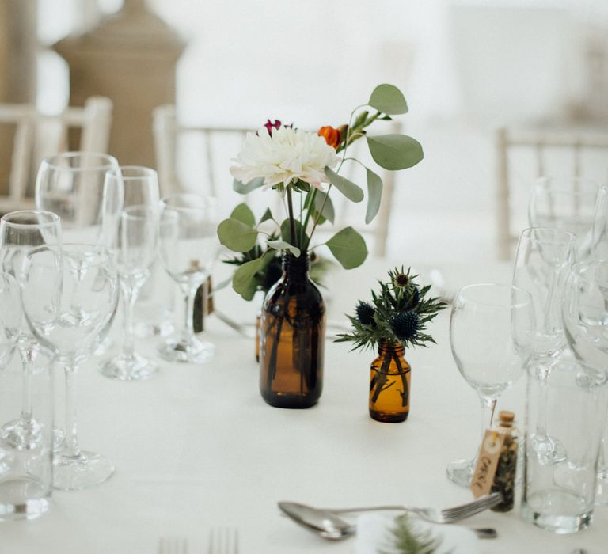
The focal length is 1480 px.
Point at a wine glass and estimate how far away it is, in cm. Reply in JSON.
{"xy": [71, 333], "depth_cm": 120.4}
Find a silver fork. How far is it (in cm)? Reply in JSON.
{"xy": [433, 511], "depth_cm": 118.0}
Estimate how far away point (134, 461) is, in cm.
126.6
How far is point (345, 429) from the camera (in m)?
1.345
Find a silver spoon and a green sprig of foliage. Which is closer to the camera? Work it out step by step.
Silver spoon: at (336, 522), depth ≈ 116.8 cm
Green sprig of foliage: at (394, 314), depth ≈ 132.7 cm
Depths: 116.8 < 132.7
Closer: silver spoon
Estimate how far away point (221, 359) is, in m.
1.504
